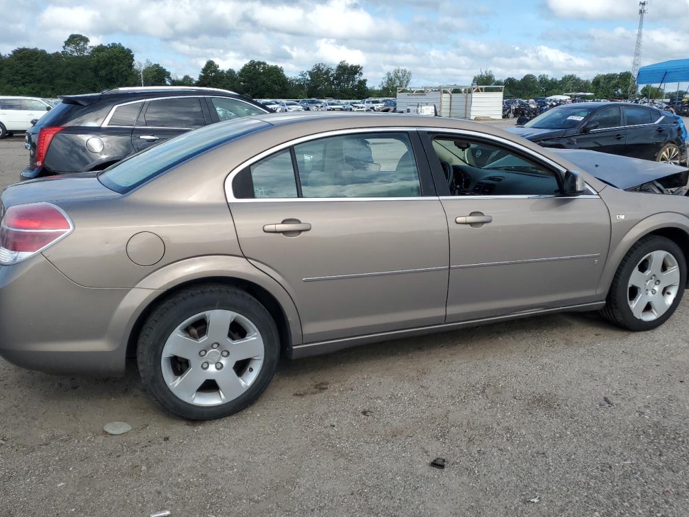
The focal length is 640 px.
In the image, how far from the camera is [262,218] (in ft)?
11.1

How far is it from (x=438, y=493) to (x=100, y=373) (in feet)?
5.83

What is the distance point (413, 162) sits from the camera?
12.7ft

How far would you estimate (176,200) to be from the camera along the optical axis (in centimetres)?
330

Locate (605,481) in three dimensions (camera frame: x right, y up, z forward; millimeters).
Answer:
(1184, -1011, 2872)

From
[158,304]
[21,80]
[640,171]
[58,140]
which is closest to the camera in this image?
[158,304]

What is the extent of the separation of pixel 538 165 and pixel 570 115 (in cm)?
802

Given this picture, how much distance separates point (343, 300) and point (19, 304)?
1634mm

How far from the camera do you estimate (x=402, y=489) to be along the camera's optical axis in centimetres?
284

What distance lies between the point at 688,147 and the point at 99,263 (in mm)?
19604

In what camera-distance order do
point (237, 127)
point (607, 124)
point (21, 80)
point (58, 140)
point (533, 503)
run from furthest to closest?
point (21, 80) → point (607, 124) → point (58, 140) → point (237, 127) → point (533, 503)

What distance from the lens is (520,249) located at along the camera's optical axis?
402cm

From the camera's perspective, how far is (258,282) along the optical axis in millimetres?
3381

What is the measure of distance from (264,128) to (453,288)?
1469 mm

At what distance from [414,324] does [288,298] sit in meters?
0.84

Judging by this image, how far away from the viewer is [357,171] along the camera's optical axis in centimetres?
374

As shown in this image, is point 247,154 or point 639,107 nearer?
point 247,154

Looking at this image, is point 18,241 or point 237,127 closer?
point 18,241

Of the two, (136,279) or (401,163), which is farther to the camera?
(401,163)

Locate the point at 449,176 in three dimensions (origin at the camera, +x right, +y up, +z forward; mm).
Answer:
(725, 570, 4414)

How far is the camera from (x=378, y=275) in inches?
144

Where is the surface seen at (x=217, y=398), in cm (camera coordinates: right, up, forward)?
(-68, -74, 341)

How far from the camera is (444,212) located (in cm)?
382
